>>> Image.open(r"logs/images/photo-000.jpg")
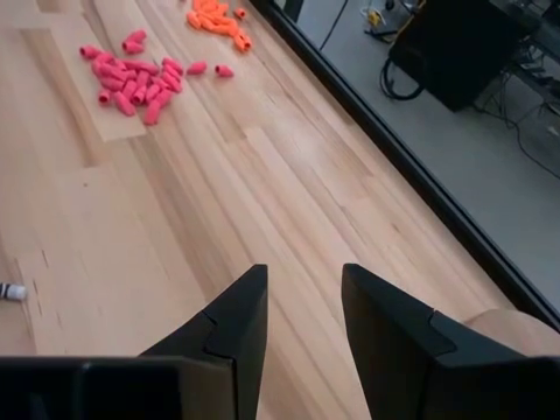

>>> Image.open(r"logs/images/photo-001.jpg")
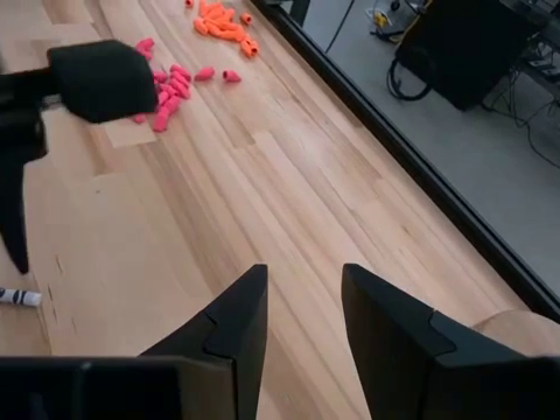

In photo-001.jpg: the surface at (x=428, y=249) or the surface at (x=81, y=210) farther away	The surface at (x=428, y=249).
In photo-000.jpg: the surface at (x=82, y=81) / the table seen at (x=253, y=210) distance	218 millimeters.
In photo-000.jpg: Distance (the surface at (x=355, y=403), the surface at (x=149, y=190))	231 millimeters.
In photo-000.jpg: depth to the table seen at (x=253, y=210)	342 millimeters.
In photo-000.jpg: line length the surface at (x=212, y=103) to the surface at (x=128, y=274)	221 millimeters.
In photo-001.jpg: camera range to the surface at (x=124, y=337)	246 millimeters.
